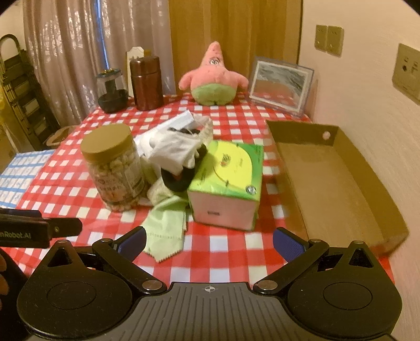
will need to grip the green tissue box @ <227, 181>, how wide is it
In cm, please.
9.6 centimeters, roughly.
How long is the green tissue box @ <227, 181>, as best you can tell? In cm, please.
14.5 centimeters or so.
